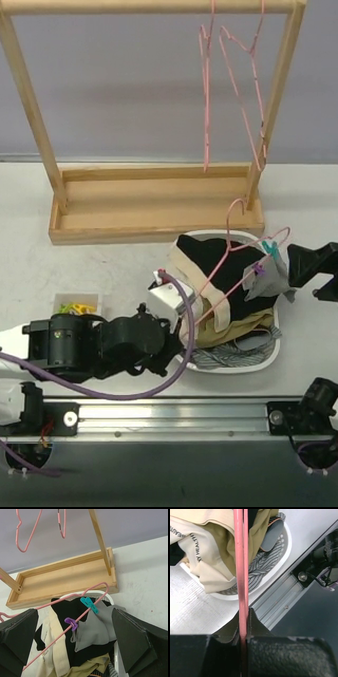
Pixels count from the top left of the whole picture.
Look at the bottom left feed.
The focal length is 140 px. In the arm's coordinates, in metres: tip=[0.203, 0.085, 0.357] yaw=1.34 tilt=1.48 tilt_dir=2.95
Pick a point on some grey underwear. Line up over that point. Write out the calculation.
Grey underwear: pixel (95, 628)
Spot straight below the gripper: (112, 655)
Offset right in the image ≈ -0.025 m
Offset up in the image ≈ 0.053 m
Image right, in the arm's axes = (cos(yaw), sin(yaw)) = (cos(1.34), sin(1.34)) = (0.229, 0.973)
Image up, in the arm's axes = (-sin(yaw), cos(yaw)) = (-0.973, 0.229)
Move = offset right × image right + offset up × image up = -0.025 × (0.229, 0.973) + 0.053 × (-0.973, 0.229) = (-0.057, -0.012) m
Goal = tip + move = (0.203, 0.085) + (-0.057, -0.012) = (0.146, 0.073) m
Distance to move = √((-0.057)² + (-0.012)²) = 0.058 m
Lined up before moving (within 0.02 m)? 0.058 ≥ 0.02, so no
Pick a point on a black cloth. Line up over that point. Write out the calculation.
Black cloth: pixel (65, 610)
Spot straight below the gripper: (112, 655)
Offset right in the image ≈ -0.126 m
Offset up in the image ≈ 0.137 m
Image right, in the arm's axes = (cos(yaw), sin(yaw)) = (cos(1.34), sin(1.34)) = (0.229, 0.973)
Image up, in the arm's axes = (-sin(yaw), cos(yaw)) = (-0.973, 0.229)
Move = offset right × image right + offset up × image up = -0.126 × (0.229, 0.973) + 0.137 × (-0.973, 0.229) = (-0.162, -0.091) m
Goal = tip + move = (0.203, 0.085) + (-0.162, -0.091) = (0.041, -0.006) m
Distance to move = √((-0.162)² + (-0.091)²) = 0.186 m
Lined up before moving (within 0.02 m)? 0.186 ≥ 0.02, so no
